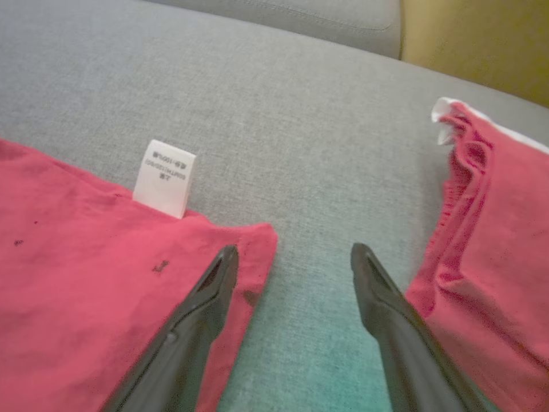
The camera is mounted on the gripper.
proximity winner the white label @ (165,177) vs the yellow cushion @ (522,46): the white label
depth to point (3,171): 6 inches
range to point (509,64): 15 inches
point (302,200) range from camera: 6 inches
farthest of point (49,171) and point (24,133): point (24,133)
